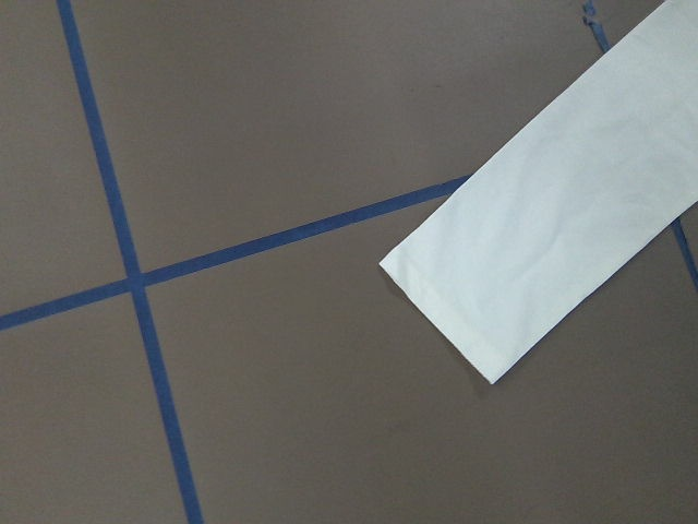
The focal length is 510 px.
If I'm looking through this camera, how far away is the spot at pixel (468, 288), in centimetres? 37.0cm
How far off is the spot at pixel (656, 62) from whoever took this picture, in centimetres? 40.9cm
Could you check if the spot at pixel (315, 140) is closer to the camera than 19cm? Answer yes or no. no
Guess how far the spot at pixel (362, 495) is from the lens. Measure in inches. 13.8in
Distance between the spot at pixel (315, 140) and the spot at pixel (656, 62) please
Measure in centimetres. 28.4cm
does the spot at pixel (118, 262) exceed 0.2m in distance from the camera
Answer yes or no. yes
